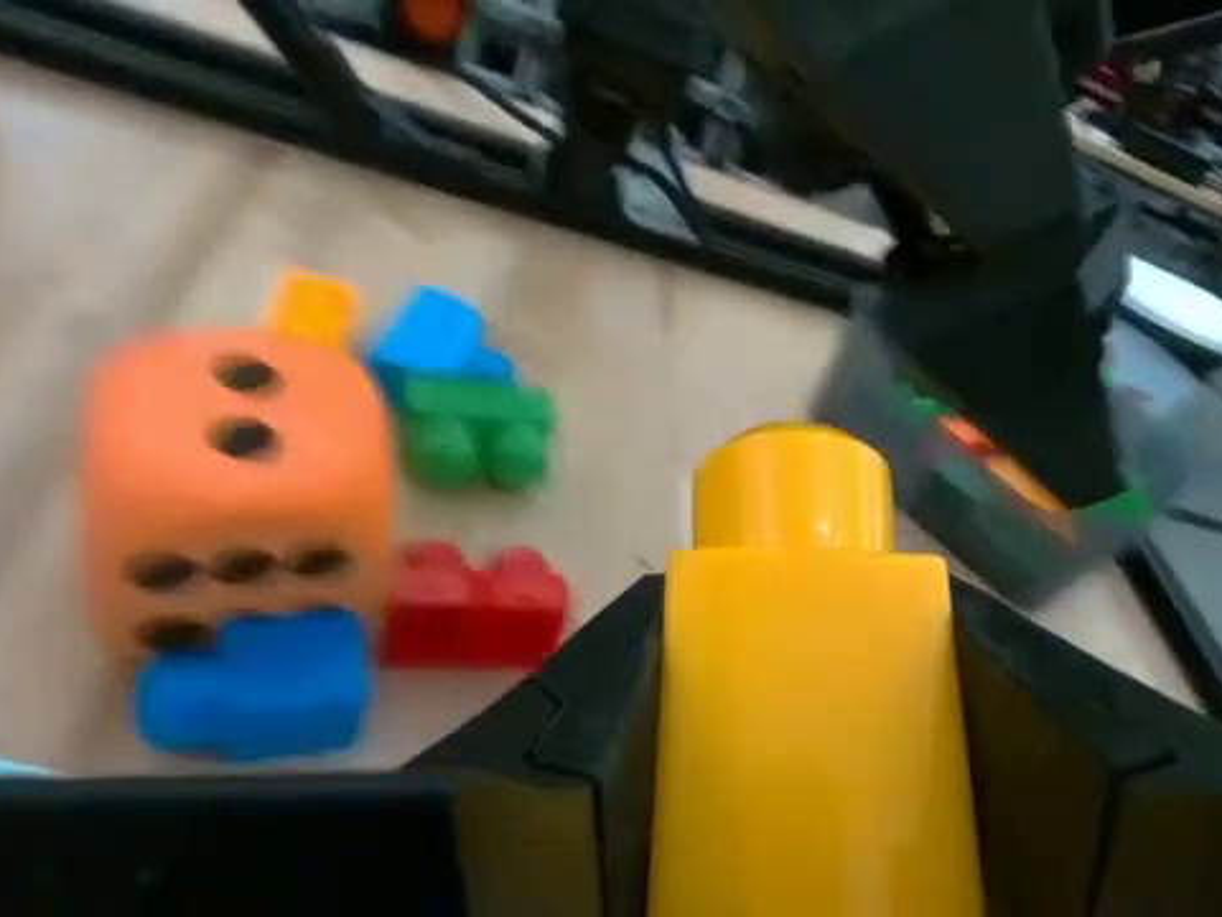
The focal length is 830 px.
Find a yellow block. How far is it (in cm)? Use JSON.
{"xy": [311, 309], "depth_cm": 36.7}
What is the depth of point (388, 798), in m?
0.034
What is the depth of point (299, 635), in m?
0.247
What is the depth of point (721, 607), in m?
0.089
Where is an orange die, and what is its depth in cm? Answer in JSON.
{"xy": [238, 454], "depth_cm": 22.5}
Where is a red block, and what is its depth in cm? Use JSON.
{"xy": [477, 620], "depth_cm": 28.3}
